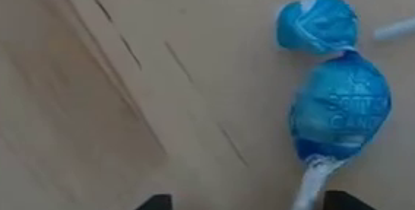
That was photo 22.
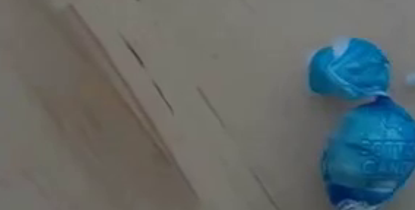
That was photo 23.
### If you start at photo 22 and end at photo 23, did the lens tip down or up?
up

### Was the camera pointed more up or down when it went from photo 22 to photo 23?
up

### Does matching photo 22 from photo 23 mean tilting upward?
no

